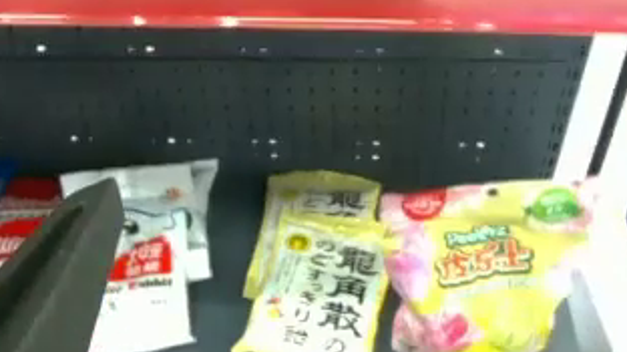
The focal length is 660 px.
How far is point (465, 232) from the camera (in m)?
0.535
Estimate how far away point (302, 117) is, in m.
0.770
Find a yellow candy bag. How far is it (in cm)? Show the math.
Pixel: (316, 306)
Edges: (265, 281), (381, 305)
Apparent span = √((381 − 265)² + (305 − 281)²) = 118 px
Physical span ≈ 12.0 cm
Distance from the camera = focal length × physical span / apparent span = 660 × 12.0 / 118 = 67.1 cm
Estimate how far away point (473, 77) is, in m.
0.722
